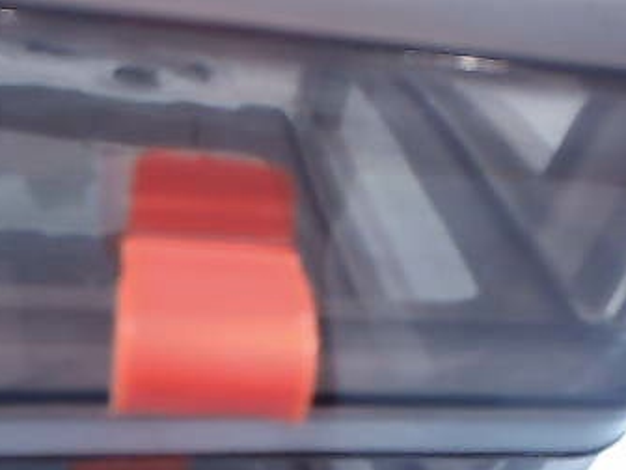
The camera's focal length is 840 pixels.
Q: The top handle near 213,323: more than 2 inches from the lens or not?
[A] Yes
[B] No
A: A
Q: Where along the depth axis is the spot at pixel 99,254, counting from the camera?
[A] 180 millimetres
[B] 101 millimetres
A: B
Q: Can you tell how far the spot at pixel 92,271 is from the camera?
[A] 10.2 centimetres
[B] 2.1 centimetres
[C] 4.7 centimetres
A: A
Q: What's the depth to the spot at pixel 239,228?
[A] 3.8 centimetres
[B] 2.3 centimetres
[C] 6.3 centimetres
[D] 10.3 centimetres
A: D
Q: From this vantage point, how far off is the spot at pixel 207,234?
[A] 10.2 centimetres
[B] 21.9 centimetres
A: A
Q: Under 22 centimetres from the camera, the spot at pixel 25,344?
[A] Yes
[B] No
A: A
